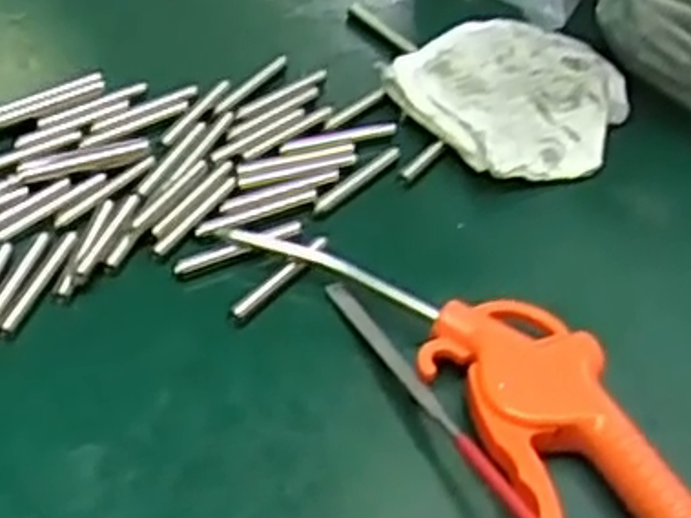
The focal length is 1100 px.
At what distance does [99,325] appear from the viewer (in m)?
0.432

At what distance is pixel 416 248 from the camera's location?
18.92 inches

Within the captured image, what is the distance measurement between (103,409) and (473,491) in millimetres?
138

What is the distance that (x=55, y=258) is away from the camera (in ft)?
1.480

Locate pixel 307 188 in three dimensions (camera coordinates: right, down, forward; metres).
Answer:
(-0.017, -0.032, 0.495)

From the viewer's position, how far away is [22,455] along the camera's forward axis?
0.384 meters

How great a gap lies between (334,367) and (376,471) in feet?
0.161

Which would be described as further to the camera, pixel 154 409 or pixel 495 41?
pixel 495 41

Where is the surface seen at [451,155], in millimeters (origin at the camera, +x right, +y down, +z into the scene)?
(51, -49, 525)

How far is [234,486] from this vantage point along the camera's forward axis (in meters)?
0.385

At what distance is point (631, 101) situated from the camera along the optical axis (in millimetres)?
556

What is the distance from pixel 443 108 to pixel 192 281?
16.1cm

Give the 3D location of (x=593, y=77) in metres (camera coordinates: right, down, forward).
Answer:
(0.126, -0.092, 0.559)

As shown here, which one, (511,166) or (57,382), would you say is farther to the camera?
(511,166)

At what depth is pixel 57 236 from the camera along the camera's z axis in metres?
0.462

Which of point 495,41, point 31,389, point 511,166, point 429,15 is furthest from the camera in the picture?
point 429,15

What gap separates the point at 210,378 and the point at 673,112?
0.934 feet

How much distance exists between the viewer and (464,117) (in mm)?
538

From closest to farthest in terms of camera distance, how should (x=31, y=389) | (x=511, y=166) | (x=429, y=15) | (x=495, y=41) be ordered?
(x=31, y=389)
(x=511, y=166)
(x=495, y=41)
(x=429, y=15)

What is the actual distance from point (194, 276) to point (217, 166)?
2.65 inches

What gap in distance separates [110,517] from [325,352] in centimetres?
10.7

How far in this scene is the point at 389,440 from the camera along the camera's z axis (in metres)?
0.406

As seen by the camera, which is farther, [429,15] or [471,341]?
[429,15]
